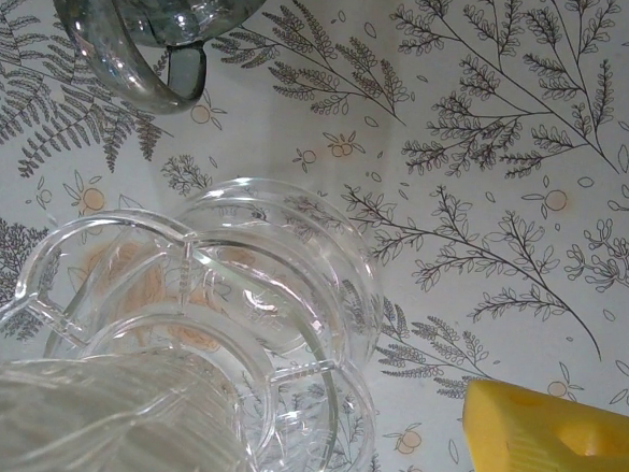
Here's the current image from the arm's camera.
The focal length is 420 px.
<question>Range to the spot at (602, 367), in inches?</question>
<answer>Around 7.4 inches.</answer>
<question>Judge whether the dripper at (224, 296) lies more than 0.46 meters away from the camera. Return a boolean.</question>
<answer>false</answer>
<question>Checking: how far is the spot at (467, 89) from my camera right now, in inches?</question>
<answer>Looks like 6.9 inches.</answer>
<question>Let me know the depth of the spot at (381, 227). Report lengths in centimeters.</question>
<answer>The camera is 18.9 centimeters from the spot at (381, 227).</answer>
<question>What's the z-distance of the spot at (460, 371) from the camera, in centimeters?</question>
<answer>Looks like 19.7 centimeters.</answer>
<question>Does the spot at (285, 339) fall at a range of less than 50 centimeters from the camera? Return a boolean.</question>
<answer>true</answer>
